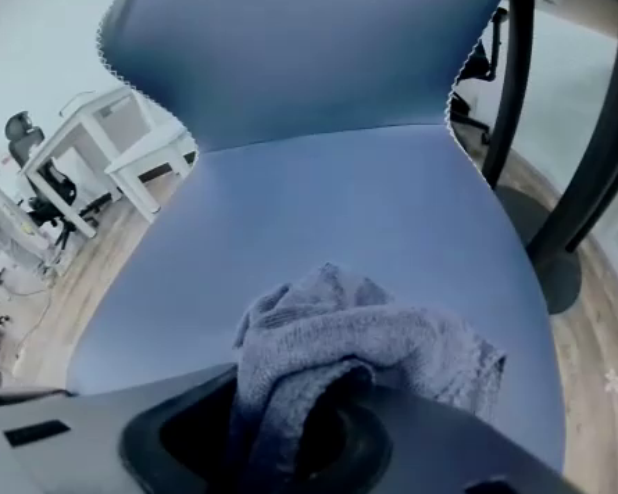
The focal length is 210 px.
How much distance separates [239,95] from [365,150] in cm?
16.9

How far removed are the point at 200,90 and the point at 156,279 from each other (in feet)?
0.79

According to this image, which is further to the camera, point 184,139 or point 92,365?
point 184,139

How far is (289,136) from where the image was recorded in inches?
10.43

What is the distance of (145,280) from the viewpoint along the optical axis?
0.536 ft

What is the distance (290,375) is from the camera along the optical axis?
0.08 m

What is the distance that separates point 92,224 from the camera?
1.16m

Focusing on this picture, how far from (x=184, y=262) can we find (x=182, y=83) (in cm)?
23.5

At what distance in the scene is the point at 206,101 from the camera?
0.22m

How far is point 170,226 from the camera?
209 millimetres

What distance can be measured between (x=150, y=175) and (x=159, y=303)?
1.92 meters

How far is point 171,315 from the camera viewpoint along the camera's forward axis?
0.14 m

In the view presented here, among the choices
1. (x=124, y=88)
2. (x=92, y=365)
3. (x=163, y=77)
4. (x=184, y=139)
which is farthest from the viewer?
(x=124, y=88)

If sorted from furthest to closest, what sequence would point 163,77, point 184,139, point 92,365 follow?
point 184,139, point 163,77, point 92,365

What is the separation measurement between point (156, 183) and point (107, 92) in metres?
0.84

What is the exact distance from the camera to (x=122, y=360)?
0.373 feet

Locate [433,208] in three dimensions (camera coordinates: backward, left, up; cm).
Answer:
(-17.2, -10.8, 3.3)

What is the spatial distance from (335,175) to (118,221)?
1688mm

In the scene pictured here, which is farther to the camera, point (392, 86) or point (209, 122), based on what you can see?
point (209, 122)

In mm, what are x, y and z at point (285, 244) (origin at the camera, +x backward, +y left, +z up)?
(-169, 19, 2)

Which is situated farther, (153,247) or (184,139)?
(184,139)

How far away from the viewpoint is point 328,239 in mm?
167

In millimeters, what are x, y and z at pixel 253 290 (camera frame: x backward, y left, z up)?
(-145, 40, -32)
